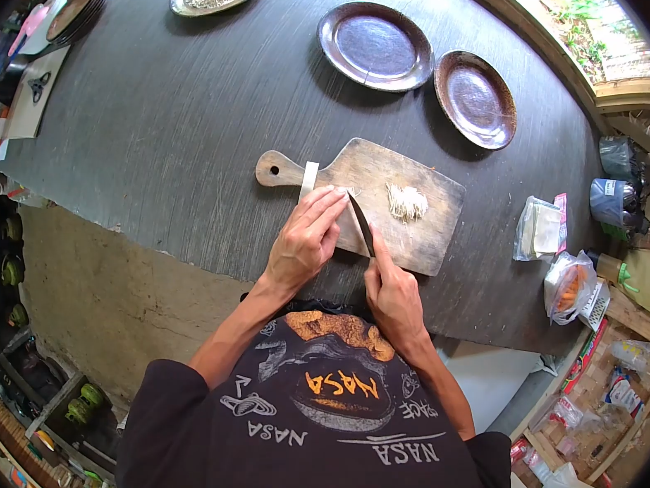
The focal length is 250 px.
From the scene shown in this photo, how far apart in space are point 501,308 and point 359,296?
0.348 metres

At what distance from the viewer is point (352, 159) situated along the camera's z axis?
341mm

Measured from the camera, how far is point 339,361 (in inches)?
10.13

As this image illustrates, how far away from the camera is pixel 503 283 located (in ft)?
1.439

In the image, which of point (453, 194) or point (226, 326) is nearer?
point (226, 326)

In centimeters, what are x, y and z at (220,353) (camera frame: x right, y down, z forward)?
(-15.0, 15.8, 32.1)

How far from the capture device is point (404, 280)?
12.46 inches

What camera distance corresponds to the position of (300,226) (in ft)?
1.005

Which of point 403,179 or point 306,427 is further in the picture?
point 403,179

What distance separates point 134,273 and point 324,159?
1486mm

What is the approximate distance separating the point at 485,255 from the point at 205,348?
0.513 meters

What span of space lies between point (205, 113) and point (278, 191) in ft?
0.557

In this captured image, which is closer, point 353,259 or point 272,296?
point 272,296

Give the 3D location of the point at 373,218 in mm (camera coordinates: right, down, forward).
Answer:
(71, -36, 362)

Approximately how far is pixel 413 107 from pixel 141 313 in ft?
5.751

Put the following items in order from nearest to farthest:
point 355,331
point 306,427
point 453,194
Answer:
1. point 306,427
2. point 355,331
3. point 453,194

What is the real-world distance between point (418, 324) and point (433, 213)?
171 mm

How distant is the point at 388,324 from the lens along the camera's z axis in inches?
12.64

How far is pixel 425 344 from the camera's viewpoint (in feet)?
1.057

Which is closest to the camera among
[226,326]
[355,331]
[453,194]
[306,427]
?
[306,427]

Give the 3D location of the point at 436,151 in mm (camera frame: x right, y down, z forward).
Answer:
(182, -151, 367)

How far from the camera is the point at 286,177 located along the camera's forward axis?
337 millimetres

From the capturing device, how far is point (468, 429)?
287 mm
